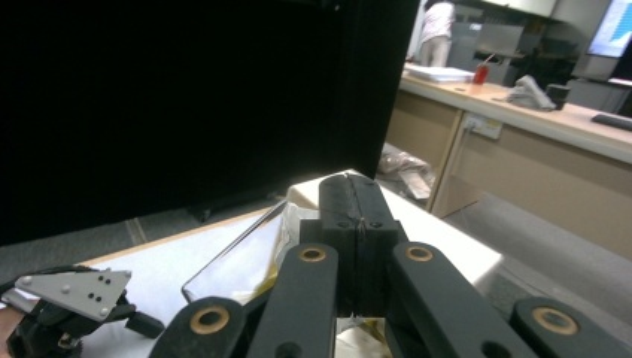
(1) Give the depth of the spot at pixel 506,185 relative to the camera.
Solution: 57.8 inches.
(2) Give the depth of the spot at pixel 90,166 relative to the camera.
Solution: 48.4 inches.
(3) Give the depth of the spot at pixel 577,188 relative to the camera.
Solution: 49.4 inches.
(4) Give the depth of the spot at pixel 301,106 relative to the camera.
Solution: 61.0 inches.
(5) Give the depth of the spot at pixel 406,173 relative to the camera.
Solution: 85.4 inches.
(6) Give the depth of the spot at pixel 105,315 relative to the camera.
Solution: 11.2 inches.
